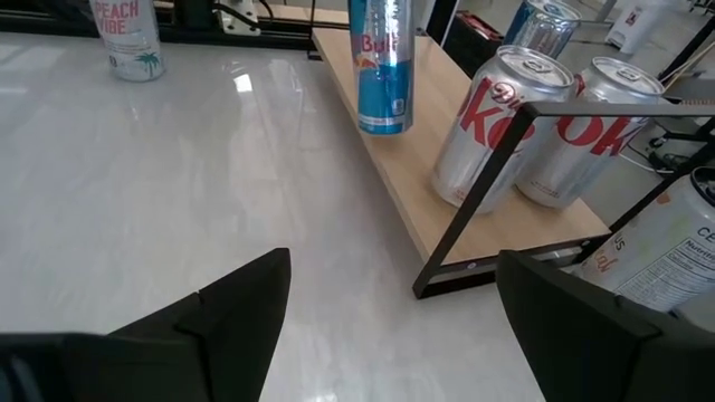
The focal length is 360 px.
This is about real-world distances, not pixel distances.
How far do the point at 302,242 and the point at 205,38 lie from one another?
1.282 ft

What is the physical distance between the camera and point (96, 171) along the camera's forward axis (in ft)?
1.08

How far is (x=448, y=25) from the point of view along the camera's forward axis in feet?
7.00

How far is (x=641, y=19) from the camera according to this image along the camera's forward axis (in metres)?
3.05

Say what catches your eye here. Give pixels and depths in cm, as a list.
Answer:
- Peach Vibe can (129,38): 39.4 cm

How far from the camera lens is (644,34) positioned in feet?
10.00

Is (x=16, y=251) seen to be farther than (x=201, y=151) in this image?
No

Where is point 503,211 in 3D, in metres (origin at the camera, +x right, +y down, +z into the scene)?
(0.131, 0.008, 0.331)

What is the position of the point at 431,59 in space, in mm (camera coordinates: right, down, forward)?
(110, -218, 551)

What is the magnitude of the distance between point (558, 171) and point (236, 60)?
44.9cm

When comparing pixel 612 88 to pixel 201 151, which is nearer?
pixel 612 88

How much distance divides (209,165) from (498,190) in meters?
0.28

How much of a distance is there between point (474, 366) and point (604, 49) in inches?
154.65

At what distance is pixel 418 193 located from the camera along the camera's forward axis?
325 mm

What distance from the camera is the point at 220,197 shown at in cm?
34.1

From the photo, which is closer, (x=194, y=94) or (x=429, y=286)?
(x=429, y=286)

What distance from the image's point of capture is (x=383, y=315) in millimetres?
290

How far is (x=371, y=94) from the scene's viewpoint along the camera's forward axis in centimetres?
32.1
